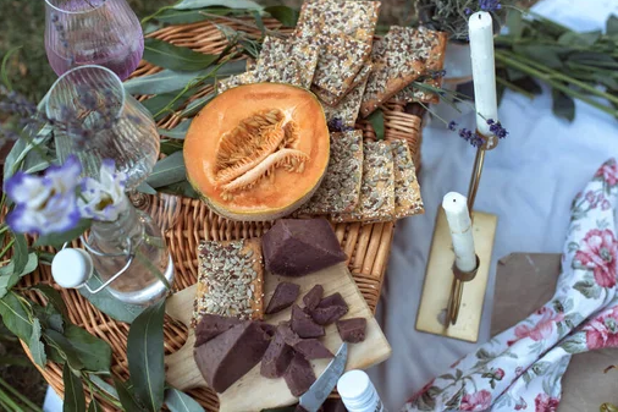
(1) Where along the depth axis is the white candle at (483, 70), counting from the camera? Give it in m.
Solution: roughly 0.948 m
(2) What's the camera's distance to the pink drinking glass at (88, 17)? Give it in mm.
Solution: roughly 1005 mm
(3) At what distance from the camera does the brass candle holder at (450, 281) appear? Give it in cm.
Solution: roughly 117.7 cm
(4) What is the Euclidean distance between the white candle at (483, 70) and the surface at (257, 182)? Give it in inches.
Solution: roughly 8.8 in
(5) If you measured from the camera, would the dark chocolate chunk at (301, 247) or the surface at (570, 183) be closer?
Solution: the dark chocolate chunk at (301, 247)
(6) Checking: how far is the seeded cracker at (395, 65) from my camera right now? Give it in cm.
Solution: roughly 107.9 cm
